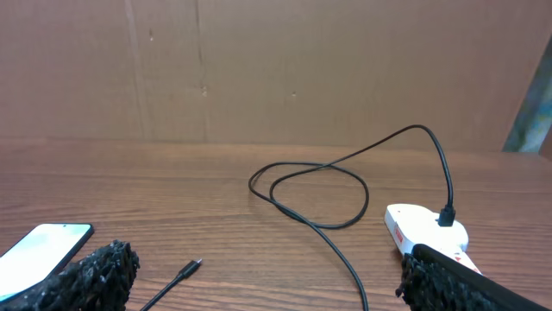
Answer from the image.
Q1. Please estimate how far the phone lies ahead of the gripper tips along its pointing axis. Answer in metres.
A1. About 0.175 metres

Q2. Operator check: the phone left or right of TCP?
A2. Left

